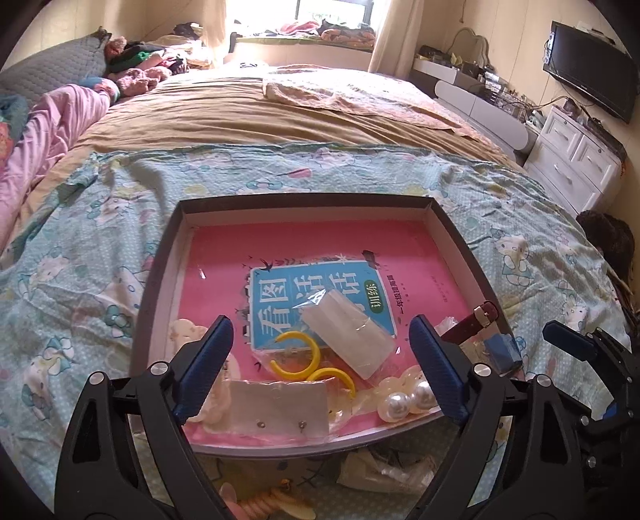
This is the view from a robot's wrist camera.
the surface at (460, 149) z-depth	53.8 cm
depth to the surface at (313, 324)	17.6 cm
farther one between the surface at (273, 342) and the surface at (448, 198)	The surface at (448, 198)
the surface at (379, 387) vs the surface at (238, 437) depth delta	2.8 cm
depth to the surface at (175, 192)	28.8 cm
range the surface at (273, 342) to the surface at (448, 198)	33.3 cm
